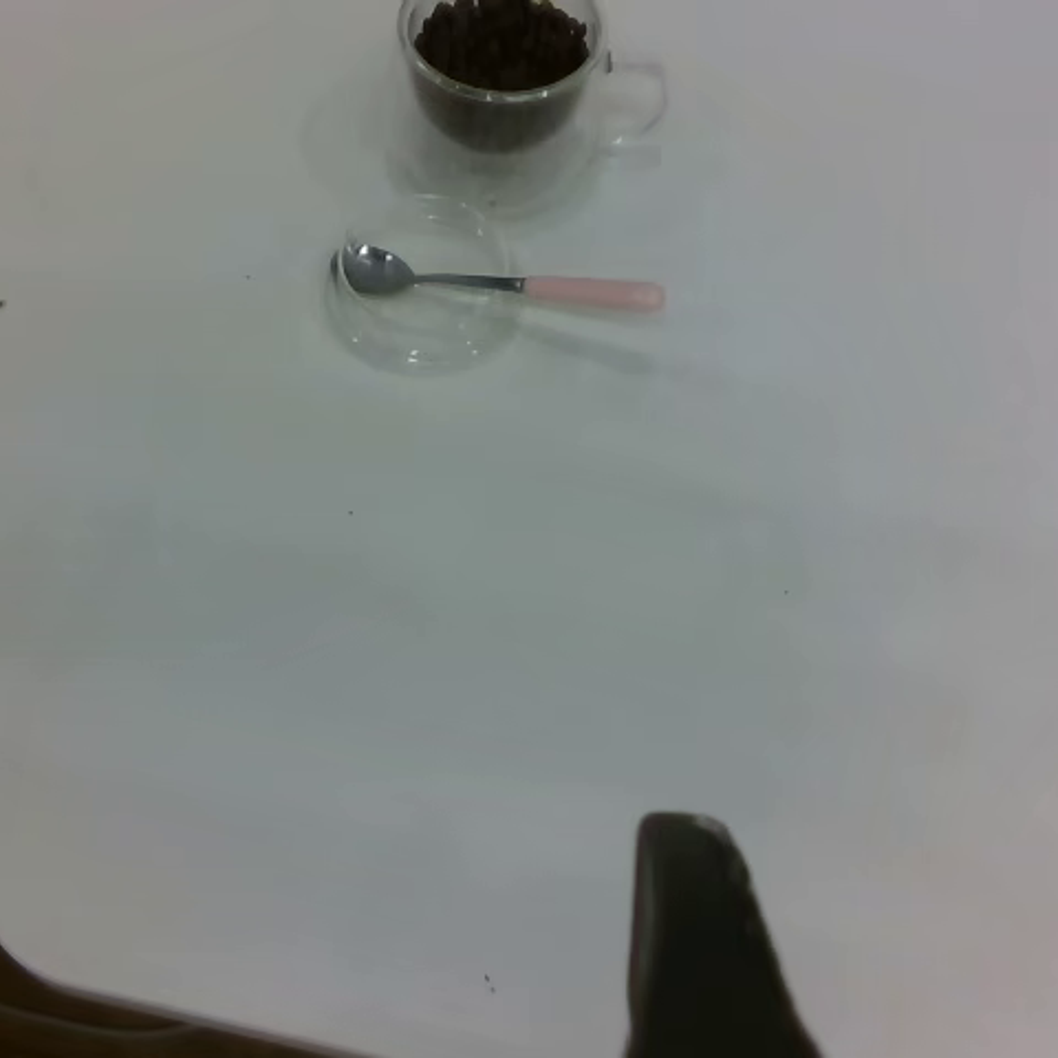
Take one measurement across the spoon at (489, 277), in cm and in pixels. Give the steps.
Real size: about 14.1 cm
Endpoints: (341, 268), (660, 288)
Size in pixels = sqrt((660 - 341)^2 + (288 - 268)^2) = 320 px
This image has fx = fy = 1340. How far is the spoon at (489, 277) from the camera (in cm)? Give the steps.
Depth = focal length * real size / size in pixels = 1340 * 14.1 / 320 = 59.0 cm
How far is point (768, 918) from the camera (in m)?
0.464
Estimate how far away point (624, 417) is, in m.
0.565
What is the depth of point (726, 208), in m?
0.623
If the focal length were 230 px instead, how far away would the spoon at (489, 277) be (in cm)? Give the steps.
Depth = focal length * real size / size in pixels = 230 * 14.1 / 320 = 10.1 cm
